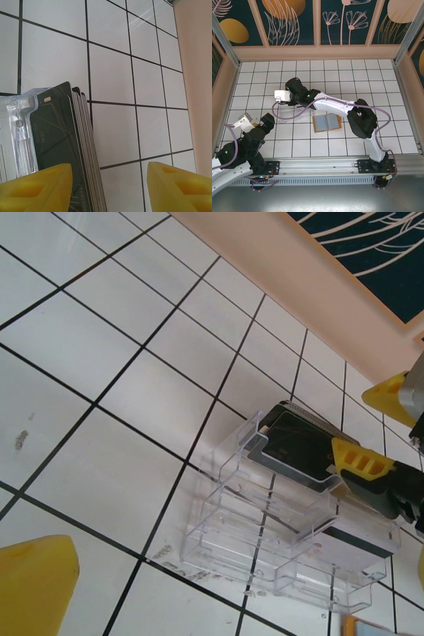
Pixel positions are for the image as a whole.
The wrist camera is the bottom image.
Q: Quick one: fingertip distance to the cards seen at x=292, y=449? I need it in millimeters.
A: 202 millimeters
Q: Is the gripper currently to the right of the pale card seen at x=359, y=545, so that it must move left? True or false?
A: false
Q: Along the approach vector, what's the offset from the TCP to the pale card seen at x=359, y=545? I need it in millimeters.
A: 174 millimeters
